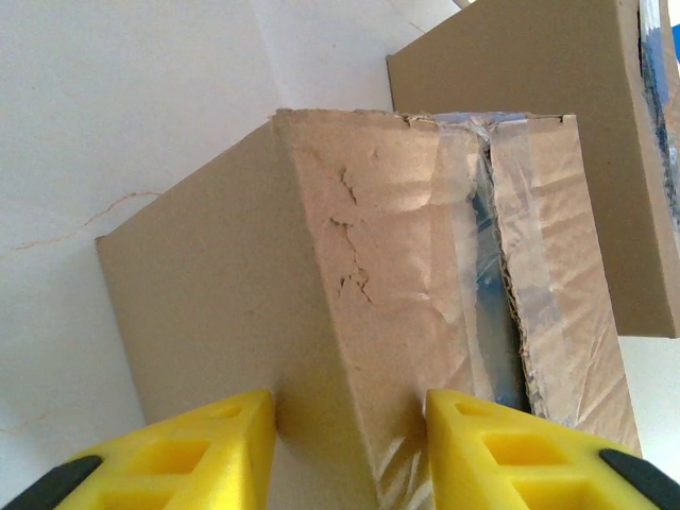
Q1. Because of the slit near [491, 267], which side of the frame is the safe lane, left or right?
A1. Left.

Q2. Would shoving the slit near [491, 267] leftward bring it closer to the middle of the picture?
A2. Yes.

